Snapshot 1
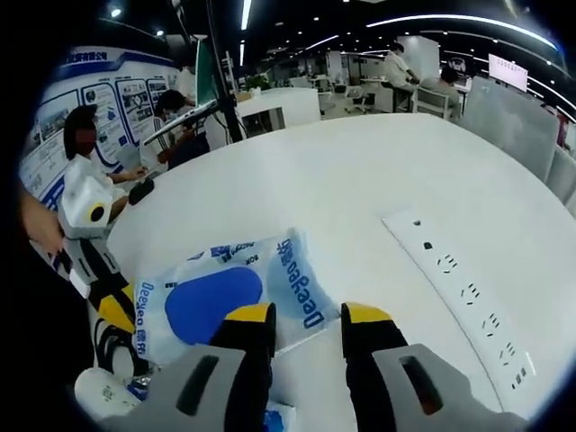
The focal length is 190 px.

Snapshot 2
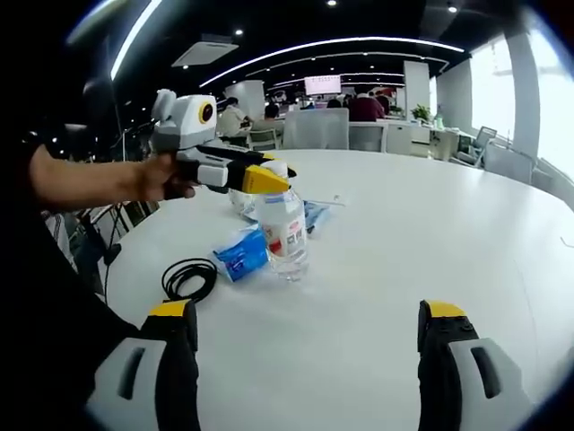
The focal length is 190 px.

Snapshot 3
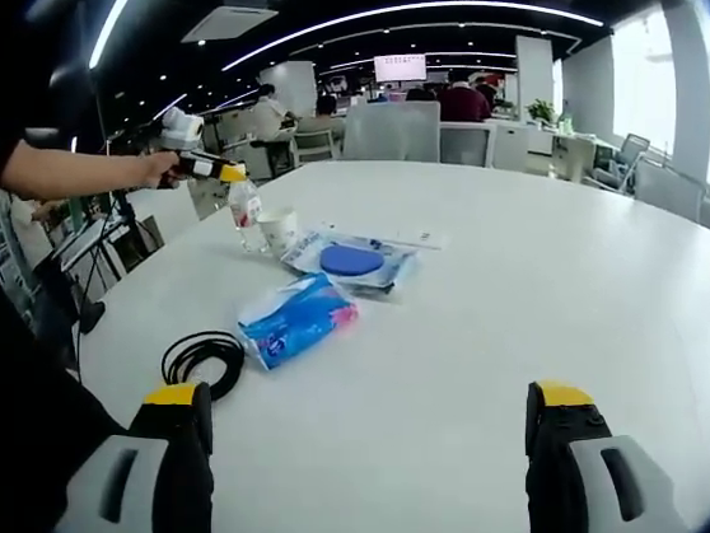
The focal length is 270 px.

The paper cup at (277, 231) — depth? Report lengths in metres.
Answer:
around 0.466 m
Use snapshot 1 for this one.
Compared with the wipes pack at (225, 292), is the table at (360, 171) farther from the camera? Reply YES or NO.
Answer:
YES
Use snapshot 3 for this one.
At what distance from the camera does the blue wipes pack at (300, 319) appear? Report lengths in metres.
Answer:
around 0.323 m
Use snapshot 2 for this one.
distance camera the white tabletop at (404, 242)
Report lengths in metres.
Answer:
around 0.353 m
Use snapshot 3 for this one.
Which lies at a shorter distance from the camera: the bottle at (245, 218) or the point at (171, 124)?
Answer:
the point at (171, 124)
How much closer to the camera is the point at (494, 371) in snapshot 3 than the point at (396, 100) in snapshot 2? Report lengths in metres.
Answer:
4.011 m
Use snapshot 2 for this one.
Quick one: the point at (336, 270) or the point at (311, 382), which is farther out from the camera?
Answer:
the point at (336, 270)
